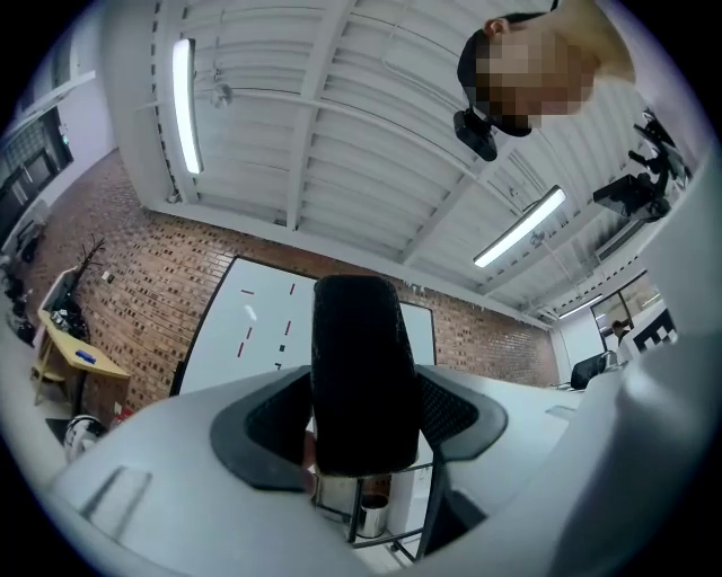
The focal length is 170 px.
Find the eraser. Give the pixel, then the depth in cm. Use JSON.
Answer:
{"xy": [355, 372], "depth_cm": 8.4}

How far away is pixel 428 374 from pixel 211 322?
847 millimetres

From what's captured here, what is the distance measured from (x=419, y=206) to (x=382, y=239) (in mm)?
636

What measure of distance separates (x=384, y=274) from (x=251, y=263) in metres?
1.548

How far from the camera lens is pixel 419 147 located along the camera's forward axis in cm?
122.0

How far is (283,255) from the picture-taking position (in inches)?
67.09

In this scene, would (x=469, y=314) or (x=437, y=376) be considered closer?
(x=437, y=376)

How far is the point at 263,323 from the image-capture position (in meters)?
0.676

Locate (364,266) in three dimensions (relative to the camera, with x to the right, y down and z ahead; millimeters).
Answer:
(48, -243, 2028)

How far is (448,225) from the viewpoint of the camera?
188.3 cm

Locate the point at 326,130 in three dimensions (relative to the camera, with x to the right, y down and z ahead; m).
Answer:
(-0.297, -1.362, 1.153)

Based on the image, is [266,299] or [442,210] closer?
[266,299]

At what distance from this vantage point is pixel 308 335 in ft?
2.381

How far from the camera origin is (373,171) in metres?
1.469

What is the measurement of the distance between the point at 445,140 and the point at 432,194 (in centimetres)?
56.2

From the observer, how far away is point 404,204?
1738 millimetres

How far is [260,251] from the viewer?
1.621 m
